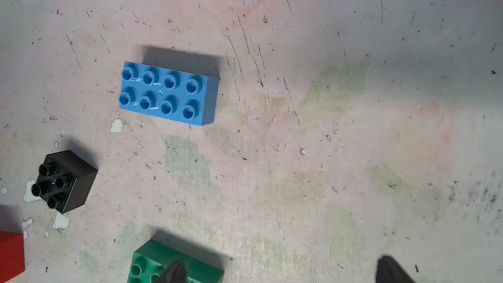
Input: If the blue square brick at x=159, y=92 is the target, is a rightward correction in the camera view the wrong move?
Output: yes
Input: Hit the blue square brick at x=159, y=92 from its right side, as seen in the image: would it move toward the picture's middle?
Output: no
